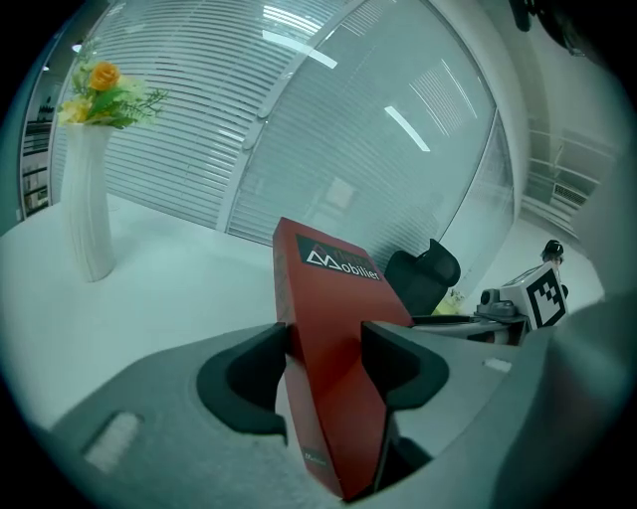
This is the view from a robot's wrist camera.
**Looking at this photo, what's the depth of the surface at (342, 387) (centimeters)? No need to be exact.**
7 cm.

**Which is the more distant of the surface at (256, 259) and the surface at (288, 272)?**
The surface at (256, 259).

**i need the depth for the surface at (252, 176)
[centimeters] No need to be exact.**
39 cm.

